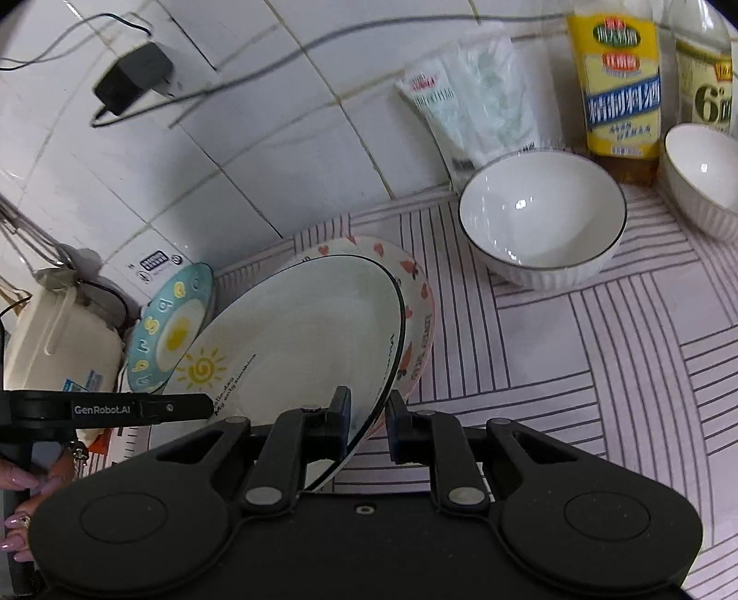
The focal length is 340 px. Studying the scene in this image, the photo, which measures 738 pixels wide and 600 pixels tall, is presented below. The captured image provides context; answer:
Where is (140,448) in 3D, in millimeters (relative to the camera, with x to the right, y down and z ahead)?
(-299, 174, 359)

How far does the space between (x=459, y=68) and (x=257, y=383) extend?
11.30 inches

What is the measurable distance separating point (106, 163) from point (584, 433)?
54.2 cm

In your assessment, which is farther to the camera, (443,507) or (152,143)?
(152,143)

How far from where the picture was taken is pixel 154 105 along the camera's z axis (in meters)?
0.250

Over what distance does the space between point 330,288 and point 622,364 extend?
0.203 m

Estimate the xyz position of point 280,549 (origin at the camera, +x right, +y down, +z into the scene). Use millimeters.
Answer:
(-13, 36, 44)

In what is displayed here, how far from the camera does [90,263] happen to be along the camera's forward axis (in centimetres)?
44.1

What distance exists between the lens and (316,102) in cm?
27.3

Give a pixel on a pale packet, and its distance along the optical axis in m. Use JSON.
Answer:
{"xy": [480, 102], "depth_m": 0.224}

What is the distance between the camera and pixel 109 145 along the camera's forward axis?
0.279 meters

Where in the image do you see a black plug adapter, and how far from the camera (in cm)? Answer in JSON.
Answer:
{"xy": [132, 83], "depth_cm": 17.4}

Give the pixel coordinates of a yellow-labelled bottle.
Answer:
(616,88)

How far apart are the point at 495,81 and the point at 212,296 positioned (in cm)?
37.6

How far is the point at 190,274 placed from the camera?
1.468 feet

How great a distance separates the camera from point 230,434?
0.081m

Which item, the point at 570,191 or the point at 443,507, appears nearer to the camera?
the point at 443,507

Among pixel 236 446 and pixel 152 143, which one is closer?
pixel 236 446

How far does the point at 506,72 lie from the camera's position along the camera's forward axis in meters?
0.204

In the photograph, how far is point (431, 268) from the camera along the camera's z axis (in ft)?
0.945
